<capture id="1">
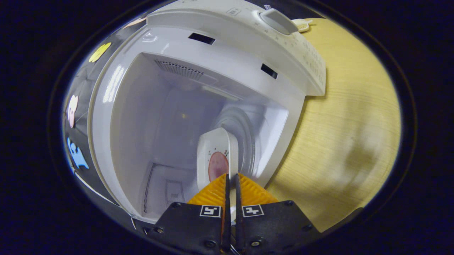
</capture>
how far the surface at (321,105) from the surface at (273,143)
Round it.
10 cm or so.
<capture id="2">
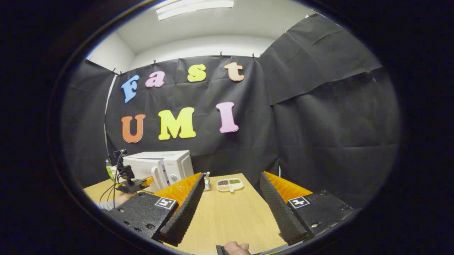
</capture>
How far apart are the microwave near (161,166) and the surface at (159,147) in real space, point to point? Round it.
They're about 49 cm apart.
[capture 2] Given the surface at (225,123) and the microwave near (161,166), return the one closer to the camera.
Closer: the microwave near (161,166)
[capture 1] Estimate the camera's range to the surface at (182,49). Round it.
About 7 cm.
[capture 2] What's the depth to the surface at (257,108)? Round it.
Close to 106 cm.
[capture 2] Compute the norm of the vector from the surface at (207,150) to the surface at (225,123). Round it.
Estimated: 31 cm.
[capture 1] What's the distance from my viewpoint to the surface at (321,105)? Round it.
Depth: 12 cm.
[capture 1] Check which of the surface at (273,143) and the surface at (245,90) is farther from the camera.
The surface at (273,143) sits farther back.
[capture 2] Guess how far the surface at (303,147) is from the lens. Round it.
Depth: 70 cm.
